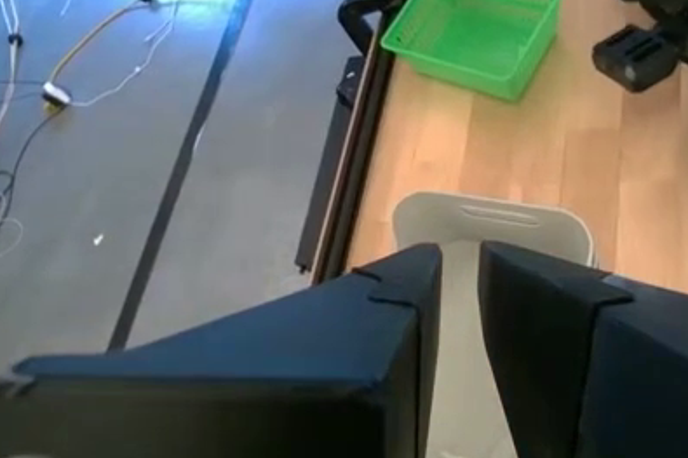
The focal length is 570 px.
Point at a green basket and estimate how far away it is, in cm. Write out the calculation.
Pixel: (474, 28)
Edge pixels: (406, 3), (548, 46)
Size in pixels = sqrt((548 - 406)^2 + (46 - 3)^2) = 148 px
Actual size: about 15.7 cm
Distance = focal length * actual size / size in pixels = 570 * 15.7 / 148 = 60.5 cm
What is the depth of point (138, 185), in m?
1.853
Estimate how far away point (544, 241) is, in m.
0.433
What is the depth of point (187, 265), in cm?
160.9
